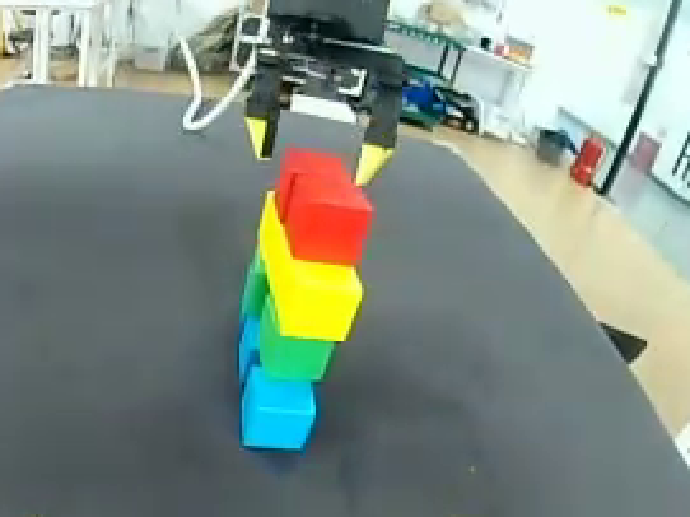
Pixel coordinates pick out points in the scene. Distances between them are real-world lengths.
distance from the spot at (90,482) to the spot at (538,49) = 5139 millimetres
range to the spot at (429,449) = 286 millimetres
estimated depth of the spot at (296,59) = 433 millimetres
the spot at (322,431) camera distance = 275 millimetres
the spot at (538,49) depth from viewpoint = 4501 millimetres
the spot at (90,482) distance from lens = 204 millimetres
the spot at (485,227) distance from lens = 594 millimetres
